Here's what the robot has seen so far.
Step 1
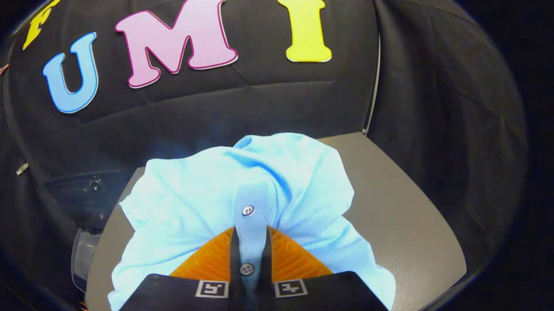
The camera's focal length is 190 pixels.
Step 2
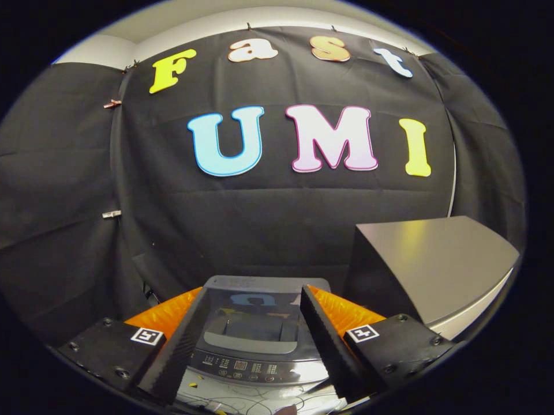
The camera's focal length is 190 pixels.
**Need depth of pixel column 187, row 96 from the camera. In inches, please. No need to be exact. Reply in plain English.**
From the viewpoint of this photo, pixel column 187, row 96 is 26 in away.

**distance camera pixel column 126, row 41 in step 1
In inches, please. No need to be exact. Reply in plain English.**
From the lens, pixel column 126, row 41 in step 1 is about 13 in away.

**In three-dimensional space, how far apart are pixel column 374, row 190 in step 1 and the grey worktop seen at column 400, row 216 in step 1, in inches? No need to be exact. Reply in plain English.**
distance from pixel column 374, row 190 in step 1 to the grey worktop seen at column 400, row 216 in step 1 is roughly 2 in

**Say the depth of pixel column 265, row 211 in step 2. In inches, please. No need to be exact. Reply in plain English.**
Pixel column 265, row 211 in step 2 appears at a camera distance of 29 in.

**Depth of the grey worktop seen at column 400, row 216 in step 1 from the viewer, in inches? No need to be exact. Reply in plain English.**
The distance between the lens and the grey worktop seen at column 400, row 216 in step 1 is 6 in.

